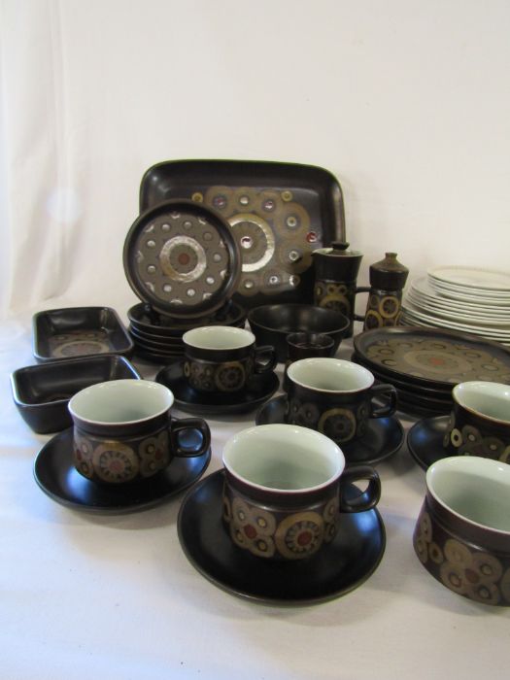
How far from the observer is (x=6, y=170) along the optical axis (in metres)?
1.15

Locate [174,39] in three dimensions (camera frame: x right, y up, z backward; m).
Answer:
(-0.17, 0.65, -1.08)

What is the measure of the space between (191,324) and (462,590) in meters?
0.61

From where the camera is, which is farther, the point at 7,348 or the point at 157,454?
the point at 7,348

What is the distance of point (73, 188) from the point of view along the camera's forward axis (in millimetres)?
1199

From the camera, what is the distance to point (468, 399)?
0.64 metres

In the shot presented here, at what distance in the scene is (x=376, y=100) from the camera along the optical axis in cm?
108

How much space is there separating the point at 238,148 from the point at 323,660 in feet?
3.40

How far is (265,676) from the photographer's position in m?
0.37

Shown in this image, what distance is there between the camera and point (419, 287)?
1036 mm

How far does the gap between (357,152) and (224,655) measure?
1.03m

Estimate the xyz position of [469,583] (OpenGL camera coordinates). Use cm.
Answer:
(18, -21, -42)

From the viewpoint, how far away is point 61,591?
43cm

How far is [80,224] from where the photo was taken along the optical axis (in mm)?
1233

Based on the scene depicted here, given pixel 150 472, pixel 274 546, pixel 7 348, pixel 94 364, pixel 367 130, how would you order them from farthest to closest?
pixel 367 130 → pixel 7 348 → pixel 94 364 → pixel 150 472 → pixel 274 546

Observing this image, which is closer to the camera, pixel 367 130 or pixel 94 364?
pixel 94 364

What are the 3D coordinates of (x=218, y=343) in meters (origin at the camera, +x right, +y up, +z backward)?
(-0.06, -0.01, -0.79)

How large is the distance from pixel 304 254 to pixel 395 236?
24 centimetres

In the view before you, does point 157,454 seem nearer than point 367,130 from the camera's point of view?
Yes

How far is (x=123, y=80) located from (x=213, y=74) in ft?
0.66

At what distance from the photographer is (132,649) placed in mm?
387

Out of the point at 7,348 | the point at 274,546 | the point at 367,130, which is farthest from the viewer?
the point at 367,130

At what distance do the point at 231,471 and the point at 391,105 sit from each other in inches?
37.3
